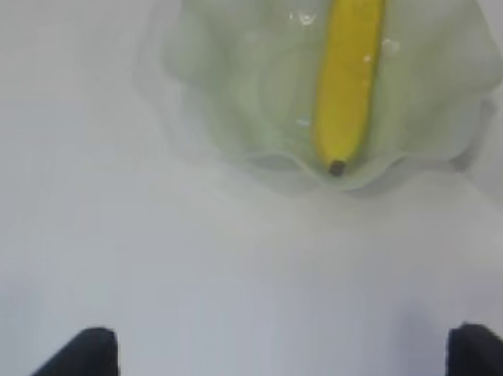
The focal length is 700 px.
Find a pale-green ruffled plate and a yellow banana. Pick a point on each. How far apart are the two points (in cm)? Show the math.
Pale-green ruffled plate: pixel (243, 49), depth ≈ 50.9 cm
Yellow banana: pixel (354, 23), depth ≈ 48.2 cm
Difference across the image ≈ 7.7 cm
Depth difference = 50.9 - 48.2 = 2.7 cm
Straight-line distance = √(difference across the image² + depth difference²) = √(7.7² + 2.7²) = 8.2 cm
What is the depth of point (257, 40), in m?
0.515
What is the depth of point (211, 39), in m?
0.479
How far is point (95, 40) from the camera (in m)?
0.520
